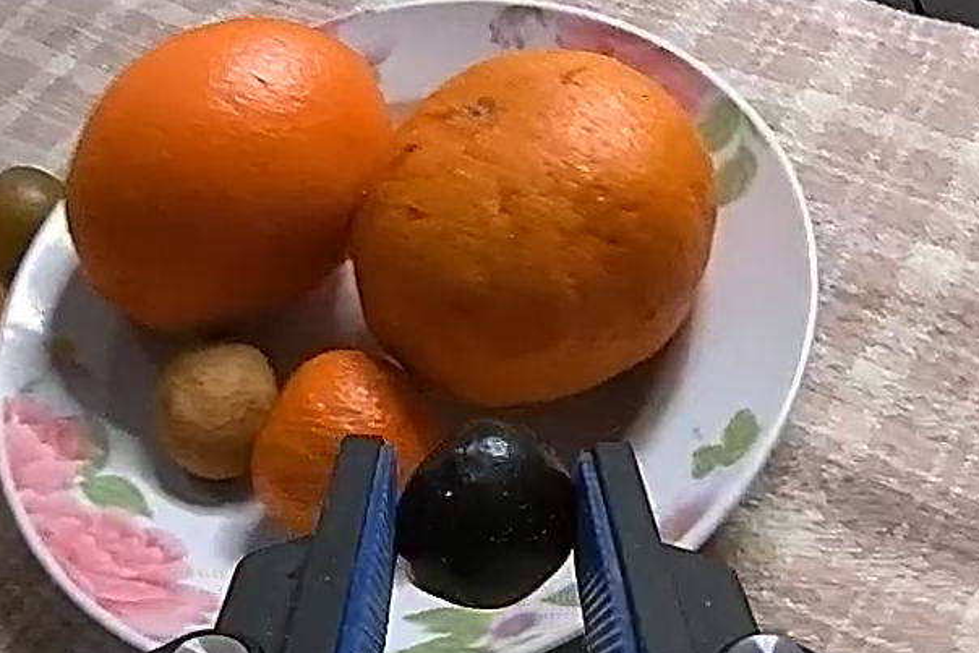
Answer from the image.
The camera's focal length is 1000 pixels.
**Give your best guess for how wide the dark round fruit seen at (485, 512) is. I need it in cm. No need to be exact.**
2

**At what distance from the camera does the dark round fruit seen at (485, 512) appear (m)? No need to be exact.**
0.12

